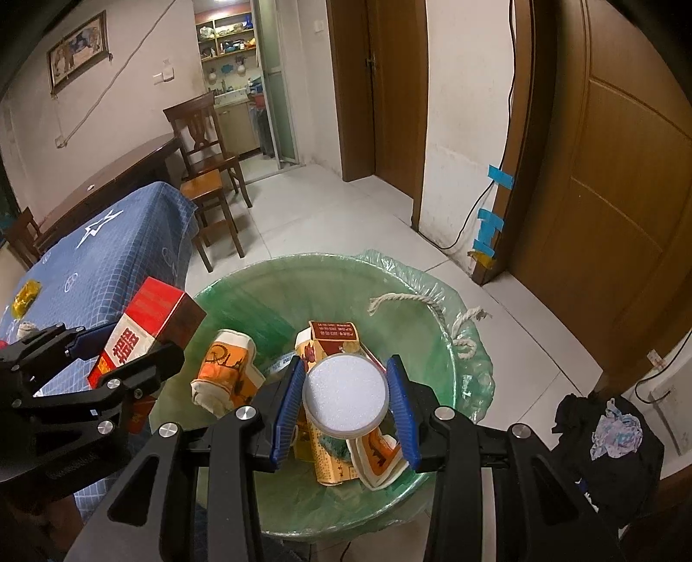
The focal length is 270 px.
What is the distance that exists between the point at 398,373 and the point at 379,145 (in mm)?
2118

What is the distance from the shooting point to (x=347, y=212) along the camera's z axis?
5.641 feet

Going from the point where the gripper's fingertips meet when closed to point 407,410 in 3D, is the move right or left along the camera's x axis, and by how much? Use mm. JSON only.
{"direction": "right", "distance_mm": 19}

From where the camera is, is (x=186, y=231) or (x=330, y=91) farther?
(x=330, y=91)

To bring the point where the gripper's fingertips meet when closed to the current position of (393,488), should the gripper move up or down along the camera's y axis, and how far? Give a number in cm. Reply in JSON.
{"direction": "down", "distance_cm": 8.9}

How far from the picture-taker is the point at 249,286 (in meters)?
0.258

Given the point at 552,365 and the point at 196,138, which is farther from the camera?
the point at 196,138

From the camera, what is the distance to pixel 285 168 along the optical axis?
236.3cm

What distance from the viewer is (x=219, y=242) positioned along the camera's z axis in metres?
1.626

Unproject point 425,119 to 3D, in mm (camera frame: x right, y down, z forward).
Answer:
(371, -810, 1001)

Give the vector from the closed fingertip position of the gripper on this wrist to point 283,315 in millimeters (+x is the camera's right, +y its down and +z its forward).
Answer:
(-68, -13, 146)

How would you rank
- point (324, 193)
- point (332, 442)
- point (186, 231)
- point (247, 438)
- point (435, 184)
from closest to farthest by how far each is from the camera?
1. point (247, 438)
2. point (332, 442)
3. point (186, 231)
4. point (435, 184)
5. point (324, 193)

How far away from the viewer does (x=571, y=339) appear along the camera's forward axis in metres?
0.942

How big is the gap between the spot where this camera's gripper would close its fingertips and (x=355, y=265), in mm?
143

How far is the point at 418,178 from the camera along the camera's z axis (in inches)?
50.17

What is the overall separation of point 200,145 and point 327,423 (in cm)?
236.2

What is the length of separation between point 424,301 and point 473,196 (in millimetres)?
1010

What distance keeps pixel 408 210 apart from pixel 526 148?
103.2 cm

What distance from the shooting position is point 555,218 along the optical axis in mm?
845

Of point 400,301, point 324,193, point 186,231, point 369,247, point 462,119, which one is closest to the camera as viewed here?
point 400,301

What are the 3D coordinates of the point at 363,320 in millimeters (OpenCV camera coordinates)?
(17, 28, 265)

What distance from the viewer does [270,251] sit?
1512mm

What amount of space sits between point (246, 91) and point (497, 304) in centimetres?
325.3

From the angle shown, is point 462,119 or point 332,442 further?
point 462,119

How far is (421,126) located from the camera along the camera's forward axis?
3.452ft

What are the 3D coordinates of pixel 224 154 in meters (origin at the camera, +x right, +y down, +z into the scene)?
(-0.973, -1.113, 1.744)

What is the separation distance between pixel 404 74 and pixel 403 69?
3.4cm
